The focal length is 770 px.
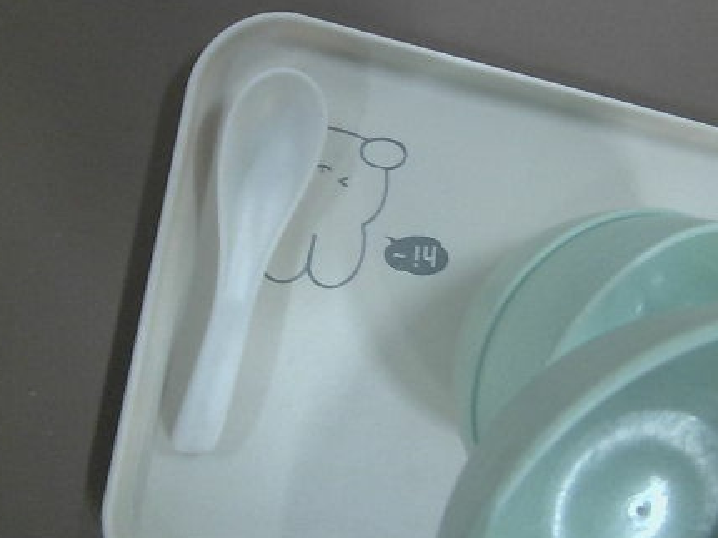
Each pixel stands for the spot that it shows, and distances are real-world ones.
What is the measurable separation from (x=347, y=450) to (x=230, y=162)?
12.9cm

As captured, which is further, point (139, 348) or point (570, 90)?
point (570, 90)

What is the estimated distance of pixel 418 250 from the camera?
31.8 cm

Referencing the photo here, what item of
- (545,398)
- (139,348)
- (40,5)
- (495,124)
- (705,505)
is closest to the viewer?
(545,398)

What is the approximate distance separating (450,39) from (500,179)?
6.2 cm

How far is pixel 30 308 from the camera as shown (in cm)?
27.9

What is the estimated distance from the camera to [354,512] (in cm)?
32.9

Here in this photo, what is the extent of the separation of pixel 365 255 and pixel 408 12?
0.098 metres

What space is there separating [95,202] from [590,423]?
0.185m

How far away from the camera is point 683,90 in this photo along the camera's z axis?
13.71 inches

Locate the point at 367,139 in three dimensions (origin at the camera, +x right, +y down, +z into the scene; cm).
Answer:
(0.3, -5.1, 30.3)

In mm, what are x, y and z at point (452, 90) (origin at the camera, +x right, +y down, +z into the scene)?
(38, -72, 311)

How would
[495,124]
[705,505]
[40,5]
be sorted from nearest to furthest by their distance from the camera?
[705,505] → [40,5] → [495,124]

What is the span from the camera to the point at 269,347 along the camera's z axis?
0.999ft

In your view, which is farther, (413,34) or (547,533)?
(413,34)

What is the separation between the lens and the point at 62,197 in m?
0.275

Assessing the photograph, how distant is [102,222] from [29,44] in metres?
0.066

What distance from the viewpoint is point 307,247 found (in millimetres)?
302

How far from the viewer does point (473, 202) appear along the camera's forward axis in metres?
0.322

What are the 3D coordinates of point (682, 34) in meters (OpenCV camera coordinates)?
(0.146, -0.106, 0.342)

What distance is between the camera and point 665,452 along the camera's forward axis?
203mm

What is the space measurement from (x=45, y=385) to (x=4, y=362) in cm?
1.7

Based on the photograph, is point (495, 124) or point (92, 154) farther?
point (495, 124)
